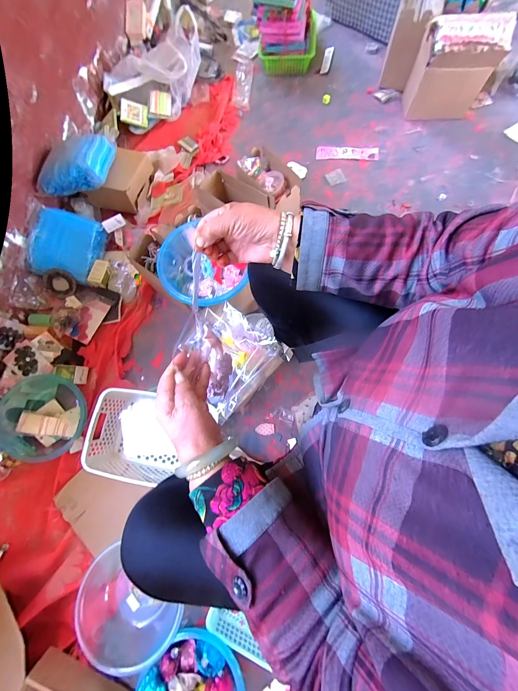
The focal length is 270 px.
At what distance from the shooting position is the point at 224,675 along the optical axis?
1.875 feet

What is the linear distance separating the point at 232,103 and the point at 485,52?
0.919 m

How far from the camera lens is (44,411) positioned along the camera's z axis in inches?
29.93

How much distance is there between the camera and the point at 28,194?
2.778 ft

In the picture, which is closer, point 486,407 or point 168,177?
point 486,407

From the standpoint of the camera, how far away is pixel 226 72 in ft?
4.098

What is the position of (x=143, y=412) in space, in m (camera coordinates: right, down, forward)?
(-0.310, 0.179, 0.714)

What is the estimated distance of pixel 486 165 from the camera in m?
1.005

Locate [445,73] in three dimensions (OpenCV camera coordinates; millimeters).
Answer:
(666, -971, 951)

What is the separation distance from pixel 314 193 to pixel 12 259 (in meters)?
1.036

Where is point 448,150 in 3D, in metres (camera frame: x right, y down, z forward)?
(0.729, -0.753, 1.027)

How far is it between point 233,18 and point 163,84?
680 millimetres

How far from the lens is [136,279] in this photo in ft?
2.915

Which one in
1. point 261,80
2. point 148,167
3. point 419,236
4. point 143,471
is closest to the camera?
point 419,236

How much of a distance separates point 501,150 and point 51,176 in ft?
5.259

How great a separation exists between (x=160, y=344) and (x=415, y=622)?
841 mm

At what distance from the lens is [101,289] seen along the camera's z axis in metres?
0.903

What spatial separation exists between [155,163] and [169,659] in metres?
1.490

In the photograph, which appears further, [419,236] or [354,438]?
[419,236]

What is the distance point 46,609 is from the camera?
2.089 ft

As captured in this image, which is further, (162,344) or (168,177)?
(168,177)

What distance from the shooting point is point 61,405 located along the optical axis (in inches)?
30.71

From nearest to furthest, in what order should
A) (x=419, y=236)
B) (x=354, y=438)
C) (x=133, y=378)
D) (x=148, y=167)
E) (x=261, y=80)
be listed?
(x=354, y=438) → (x=419, y=236) → (x=133, y=378) → (x=148, y=167) → (x=261, y=80)
